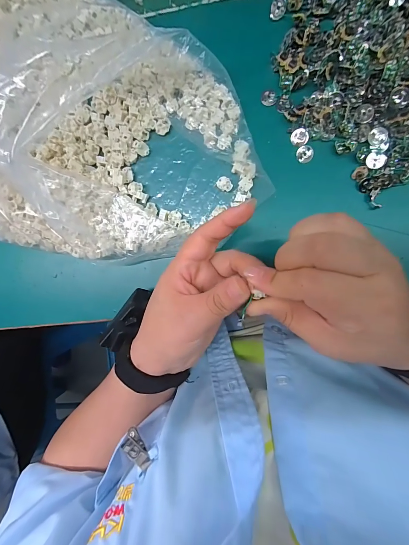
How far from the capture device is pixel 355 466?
171 millimetres

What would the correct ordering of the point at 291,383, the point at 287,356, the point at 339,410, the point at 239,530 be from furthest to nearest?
the point at 287,356 → the point at 291,383 → the point at 339,410 → the point at 239,530

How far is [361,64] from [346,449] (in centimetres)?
31.4

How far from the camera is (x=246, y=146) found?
25.7cm

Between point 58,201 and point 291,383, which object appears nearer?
point 291,383

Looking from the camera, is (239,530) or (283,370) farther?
(283,370)

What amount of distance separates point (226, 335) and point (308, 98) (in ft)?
0.85

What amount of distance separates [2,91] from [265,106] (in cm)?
22.0

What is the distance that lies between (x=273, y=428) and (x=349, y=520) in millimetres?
61

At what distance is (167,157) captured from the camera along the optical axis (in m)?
0.28

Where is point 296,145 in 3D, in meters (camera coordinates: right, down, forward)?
(0.089, -0.124, 0.257)

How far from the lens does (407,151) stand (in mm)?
239

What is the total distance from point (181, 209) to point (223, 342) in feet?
0.52

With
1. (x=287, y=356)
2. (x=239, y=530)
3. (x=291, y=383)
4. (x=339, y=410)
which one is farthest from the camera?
(x=287, y=356)

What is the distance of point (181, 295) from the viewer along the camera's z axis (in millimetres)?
194

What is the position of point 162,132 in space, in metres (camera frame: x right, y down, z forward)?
(-0.043, -0.143, 0.270)

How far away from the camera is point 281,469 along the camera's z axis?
17.7 cm

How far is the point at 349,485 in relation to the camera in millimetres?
164

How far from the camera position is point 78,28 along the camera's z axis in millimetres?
271

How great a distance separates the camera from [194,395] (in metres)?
0.23

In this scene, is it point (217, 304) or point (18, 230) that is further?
point (18, 230)

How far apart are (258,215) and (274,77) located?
0.442ft

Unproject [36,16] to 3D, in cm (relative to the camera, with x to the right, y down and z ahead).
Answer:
(-17.0, -25.9, 26.8)
